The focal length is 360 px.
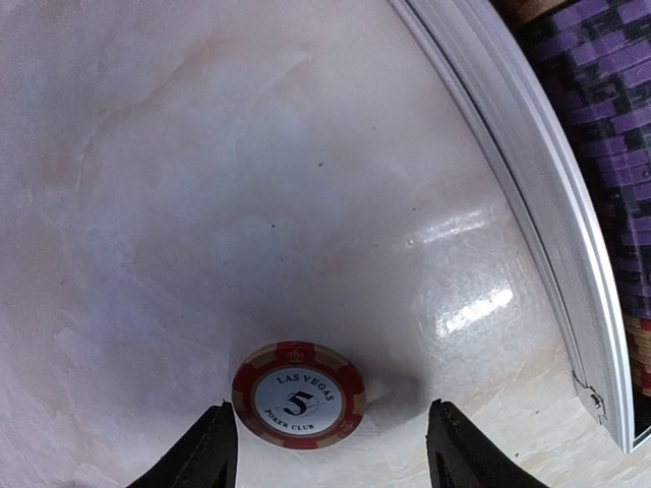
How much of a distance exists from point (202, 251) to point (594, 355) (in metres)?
0.107

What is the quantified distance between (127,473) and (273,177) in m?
0.136

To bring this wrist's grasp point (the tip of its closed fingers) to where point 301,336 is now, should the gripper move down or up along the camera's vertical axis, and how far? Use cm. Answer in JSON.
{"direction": "up", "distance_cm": 2.6}

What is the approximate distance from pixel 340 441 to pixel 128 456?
3.40 inches

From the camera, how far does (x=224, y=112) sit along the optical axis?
82mm

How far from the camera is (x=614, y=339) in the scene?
0.198ft

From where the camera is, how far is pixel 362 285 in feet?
0.302

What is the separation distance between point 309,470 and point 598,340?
0.099 metres

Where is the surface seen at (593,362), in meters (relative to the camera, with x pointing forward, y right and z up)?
(0.075, 0.073, -0.032)

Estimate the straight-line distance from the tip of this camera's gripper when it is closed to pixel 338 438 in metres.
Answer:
0.010

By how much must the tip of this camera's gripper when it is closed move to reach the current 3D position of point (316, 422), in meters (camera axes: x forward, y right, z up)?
(0.002, -0.004, -0.001)

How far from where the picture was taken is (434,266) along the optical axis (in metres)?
0.091

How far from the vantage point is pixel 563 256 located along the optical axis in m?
0.068

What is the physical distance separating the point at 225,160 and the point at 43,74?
0.071 meters

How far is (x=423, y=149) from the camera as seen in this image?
8.4 cm

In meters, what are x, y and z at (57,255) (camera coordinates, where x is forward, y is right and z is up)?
(0.092, -0.085, -0.004)

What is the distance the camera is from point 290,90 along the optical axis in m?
0.081

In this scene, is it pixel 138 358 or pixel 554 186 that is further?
pixel 138 358

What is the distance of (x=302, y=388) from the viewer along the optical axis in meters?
0.095

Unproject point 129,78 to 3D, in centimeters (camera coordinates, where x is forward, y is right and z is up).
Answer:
(8.0, -5.3, 4.4)

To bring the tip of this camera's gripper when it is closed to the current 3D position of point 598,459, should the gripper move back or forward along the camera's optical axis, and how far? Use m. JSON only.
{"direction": "forward", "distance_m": 0.018}

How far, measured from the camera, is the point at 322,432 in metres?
0.098

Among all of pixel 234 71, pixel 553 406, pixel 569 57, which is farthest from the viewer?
pixel 553 406

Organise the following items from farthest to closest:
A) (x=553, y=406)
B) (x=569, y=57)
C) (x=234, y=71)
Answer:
(x=553, y=406) > (x=234, y=71) > (x=569, y=57)

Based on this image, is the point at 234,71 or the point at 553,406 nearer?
the point at 234,71

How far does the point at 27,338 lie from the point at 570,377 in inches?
7.80

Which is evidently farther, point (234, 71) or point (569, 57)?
point (234, 71)
